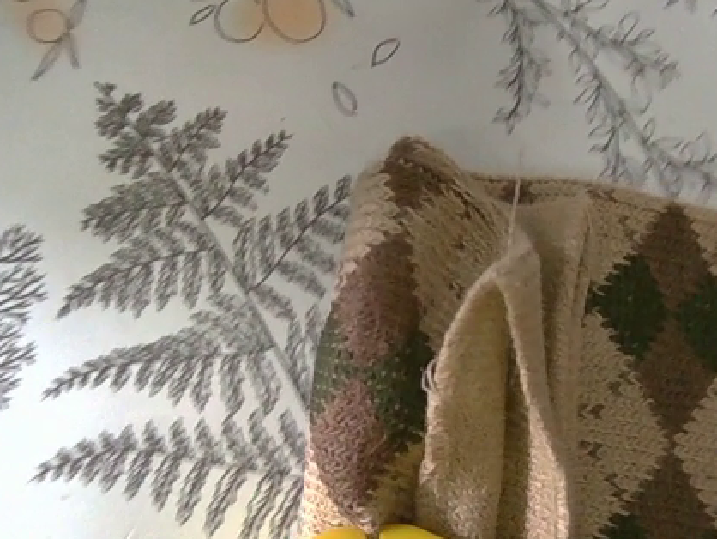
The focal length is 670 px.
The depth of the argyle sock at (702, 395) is 4.2 in.
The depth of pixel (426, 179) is 4.1 in.
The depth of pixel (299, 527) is 4.0 in.
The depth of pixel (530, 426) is 3.7 in.
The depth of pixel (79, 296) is 4.3 in.
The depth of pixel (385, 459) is 3.5 in.
